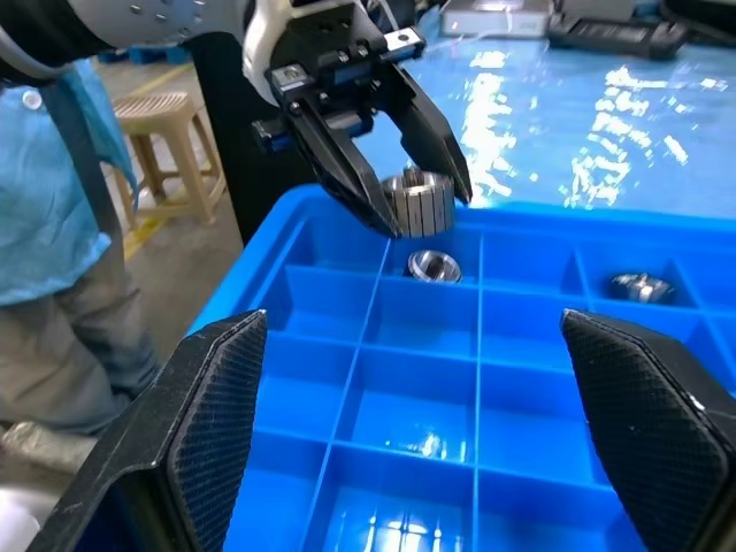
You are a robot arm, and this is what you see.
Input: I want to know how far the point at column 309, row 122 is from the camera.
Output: roughly 7.9 in
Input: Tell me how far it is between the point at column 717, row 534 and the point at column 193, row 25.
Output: roughly 11.6 in
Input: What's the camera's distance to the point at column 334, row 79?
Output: roughly 7.9 in
